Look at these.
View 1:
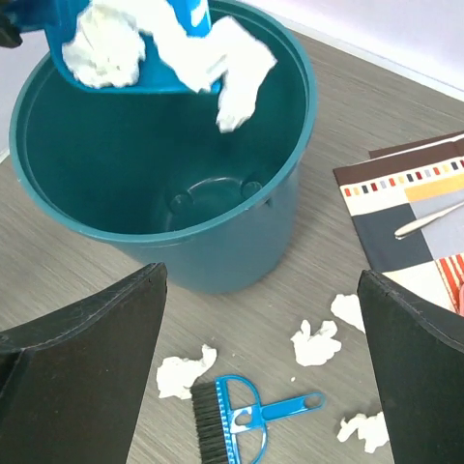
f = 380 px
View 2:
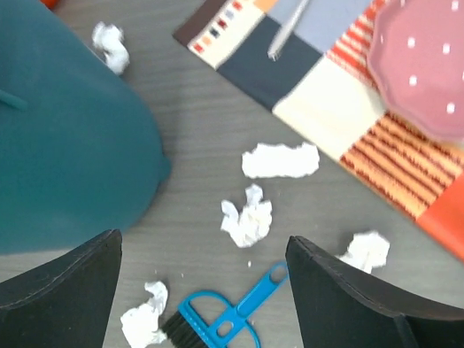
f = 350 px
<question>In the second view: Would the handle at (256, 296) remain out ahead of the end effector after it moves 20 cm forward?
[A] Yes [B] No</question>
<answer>[B] No</answer>
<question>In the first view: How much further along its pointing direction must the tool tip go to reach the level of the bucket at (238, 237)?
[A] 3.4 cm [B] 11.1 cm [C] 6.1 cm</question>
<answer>[B] 11.1 cm</answer>
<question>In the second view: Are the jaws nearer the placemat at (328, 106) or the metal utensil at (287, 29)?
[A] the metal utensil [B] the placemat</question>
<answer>[B] the placemat</answer>
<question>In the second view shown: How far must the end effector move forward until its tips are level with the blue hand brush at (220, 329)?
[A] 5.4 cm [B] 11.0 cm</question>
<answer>[A] 5.4 cm</answer>
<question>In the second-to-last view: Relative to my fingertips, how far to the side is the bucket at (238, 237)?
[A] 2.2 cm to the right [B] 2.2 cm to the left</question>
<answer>[B] 2.2 cm to the left</answer>
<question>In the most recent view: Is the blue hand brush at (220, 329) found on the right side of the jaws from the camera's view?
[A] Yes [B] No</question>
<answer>[A] Yes</answer>
